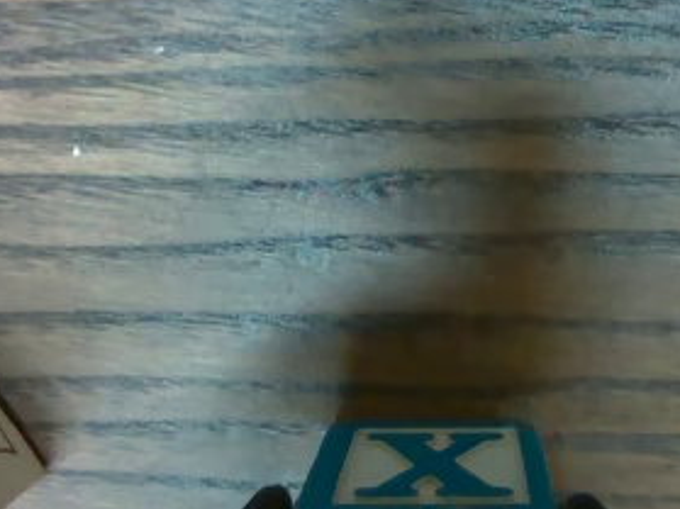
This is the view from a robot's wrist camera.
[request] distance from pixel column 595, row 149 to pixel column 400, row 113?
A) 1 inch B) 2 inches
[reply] A
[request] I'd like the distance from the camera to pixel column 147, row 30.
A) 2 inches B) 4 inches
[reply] B
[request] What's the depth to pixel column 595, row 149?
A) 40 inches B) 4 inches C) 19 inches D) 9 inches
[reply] B
